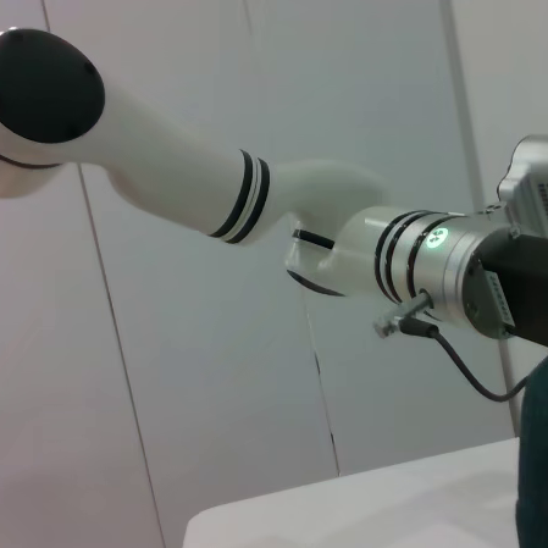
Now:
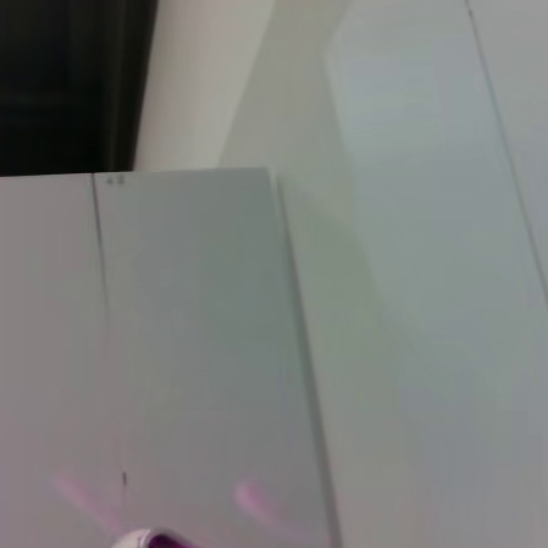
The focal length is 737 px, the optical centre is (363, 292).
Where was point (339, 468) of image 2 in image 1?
[489, 146]
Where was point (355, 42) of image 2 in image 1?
out of view
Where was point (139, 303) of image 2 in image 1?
out of view
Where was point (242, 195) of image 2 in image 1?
out of view
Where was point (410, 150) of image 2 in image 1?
out of view
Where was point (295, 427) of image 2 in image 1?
[442, 108]
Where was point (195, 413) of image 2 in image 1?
[341, 95]
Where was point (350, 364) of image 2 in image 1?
[505, 29]
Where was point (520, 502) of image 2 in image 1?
out of view
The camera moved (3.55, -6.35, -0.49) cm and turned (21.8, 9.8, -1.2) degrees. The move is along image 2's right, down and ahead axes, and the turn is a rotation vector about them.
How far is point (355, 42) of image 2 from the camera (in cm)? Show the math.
In image 1: out of view, so can't triangulate
Depth ~ 106.4 cm
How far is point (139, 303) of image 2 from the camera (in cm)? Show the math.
In image 1: out of view, so can't triangulate
Depth ~ 147.2 cm
